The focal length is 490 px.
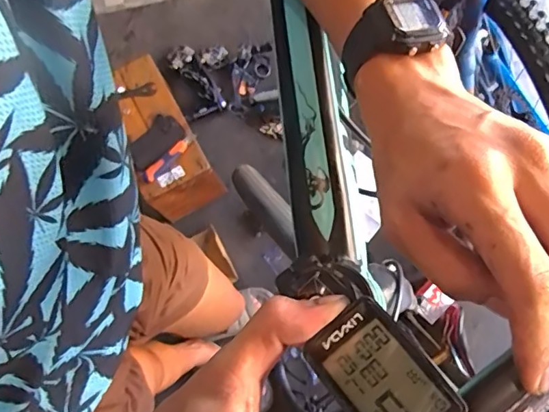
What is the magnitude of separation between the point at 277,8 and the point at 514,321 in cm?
26.3

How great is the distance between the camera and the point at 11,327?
32.6cm

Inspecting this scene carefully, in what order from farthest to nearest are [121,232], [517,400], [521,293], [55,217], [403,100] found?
[121,232] → [55,217] → [403,100] → [517,400] → [521,293]

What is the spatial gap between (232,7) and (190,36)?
18.1 centimetres

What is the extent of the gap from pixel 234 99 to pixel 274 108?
138mm

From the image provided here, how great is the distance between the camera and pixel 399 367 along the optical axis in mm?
194

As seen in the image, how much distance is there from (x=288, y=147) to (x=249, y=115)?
1371 millimetres

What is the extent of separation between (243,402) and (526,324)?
11.9cm

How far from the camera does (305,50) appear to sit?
0.33m

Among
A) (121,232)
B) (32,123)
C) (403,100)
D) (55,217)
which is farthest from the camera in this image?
(121,232)

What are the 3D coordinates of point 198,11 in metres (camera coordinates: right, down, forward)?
(-0.258, -0.680, 1.859)

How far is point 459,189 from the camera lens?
0.19 metres

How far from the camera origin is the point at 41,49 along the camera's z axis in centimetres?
33.8

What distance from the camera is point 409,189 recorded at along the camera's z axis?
213 millimetres

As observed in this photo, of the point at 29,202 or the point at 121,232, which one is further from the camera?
the point at 121,232

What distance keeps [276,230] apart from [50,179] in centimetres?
26.4

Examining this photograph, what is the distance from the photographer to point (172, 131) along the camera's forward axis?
1420 mm

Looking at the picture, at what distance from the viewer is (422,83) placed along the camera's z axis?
0.25 metres

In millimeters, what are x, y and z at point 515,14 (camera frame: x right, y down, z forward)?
(407, -322, 819)

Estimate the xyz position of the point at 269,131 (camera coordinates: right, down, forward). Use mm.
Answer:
(-11, -239, 1652)

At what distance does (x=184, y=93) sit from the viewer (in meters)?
1.68

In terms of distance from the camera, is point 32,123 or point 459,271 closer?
point 459,271
